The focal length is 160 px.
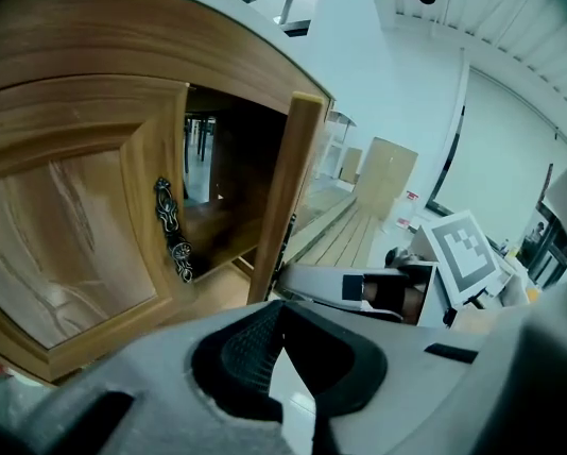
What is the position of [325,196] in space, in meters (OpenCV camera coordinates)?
(0.426, -0.317, 1.577)

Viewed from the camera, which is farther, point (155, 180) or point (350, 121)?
point (350, 121)

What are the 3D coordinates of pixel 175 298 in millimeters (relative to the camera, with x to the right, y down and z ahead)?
(-151, 102, 192)

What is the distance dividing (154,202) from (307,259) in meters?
0.78

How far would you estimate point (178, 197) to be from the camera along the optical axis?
0.448 ft

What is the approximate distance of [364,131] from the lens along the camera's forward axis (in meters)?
1.80

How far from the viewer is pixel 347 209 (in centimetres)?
159.9

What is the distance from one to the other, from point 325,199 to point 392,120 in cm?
147.0

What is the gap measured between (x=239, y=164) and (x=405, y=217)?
1763 mm

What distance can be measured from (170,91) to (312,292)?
195mm

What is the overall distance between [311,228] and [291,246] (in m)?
0.25

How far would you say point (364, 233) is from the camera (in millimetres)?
1320

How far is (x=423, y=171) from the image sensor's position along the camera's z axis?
5.158ft

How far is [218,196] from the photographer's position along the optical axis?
21.99 inches

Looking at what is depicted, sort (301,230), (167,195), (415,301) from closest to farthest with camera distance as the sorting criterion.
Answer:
(415,301), (167,195), (301,230)

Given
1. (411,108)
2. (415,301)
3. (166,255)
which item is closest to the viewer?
(415,301)

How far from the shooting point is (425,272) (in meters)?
0.10

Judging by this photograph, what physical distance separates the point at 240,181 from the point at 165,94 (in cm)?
40.0

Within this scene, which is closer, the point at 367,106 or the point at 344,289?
the point at 344,289

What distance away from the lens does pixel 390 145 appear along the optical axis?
5.509 ft

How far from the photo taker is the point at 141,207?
0.11 metres

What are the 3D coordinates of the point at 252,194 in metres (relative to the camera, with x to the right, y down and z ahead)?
(-0.092, -0.098, 0.458)
